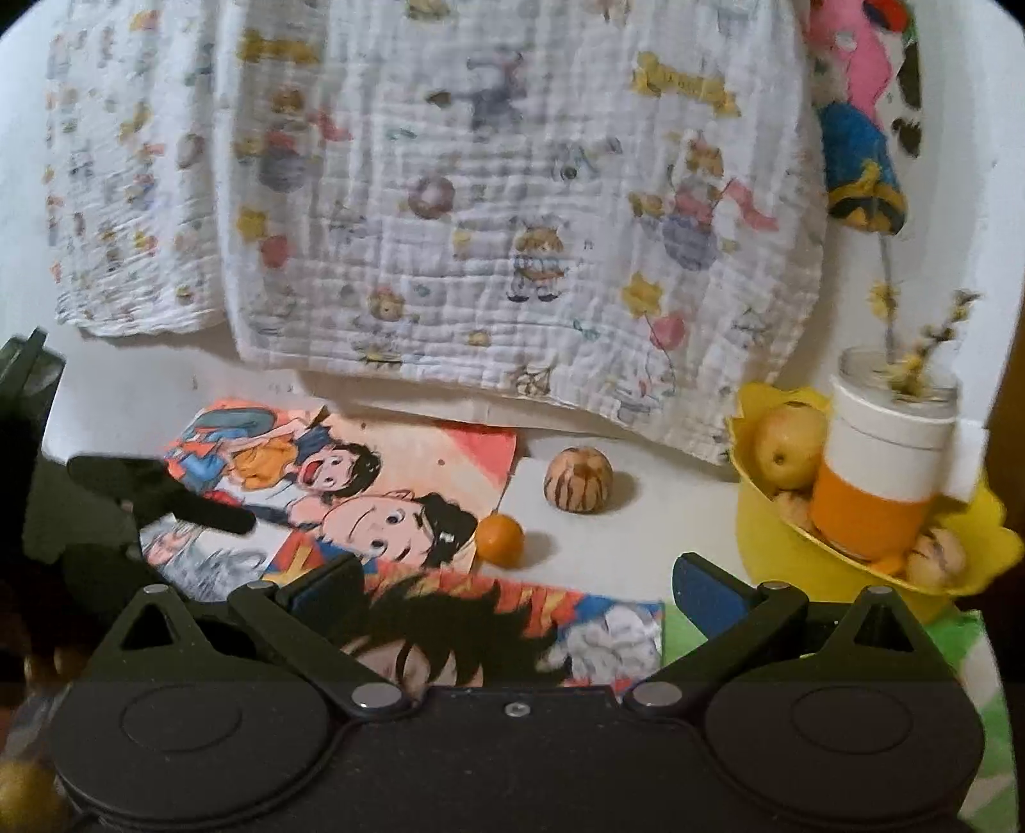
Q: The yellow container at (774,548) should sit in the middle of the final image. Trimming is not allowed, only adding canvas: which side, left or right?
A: right
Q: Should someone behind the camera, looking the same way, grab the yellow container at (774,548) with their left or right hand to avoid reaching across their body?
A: right
